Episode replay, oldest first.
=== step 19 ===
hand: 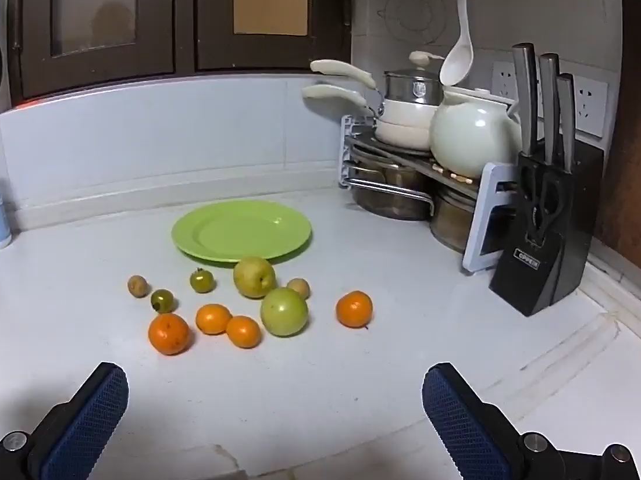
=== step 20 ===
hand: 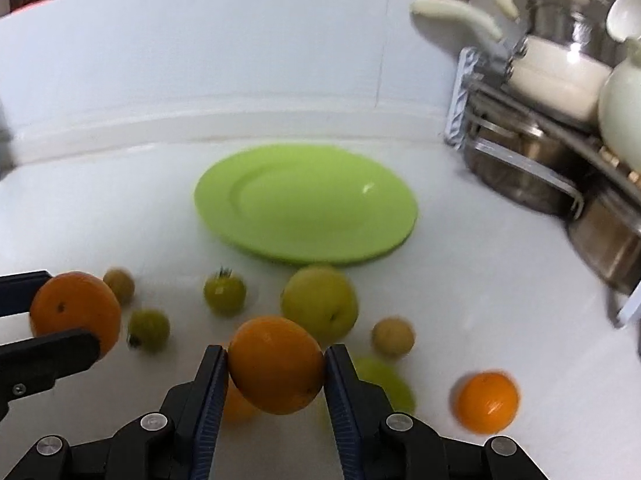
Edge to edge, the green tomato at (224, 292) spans 3.1 centimetres.
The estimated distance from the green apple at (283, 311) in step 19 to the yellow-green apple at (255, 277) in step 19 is 7.5 centimetres.
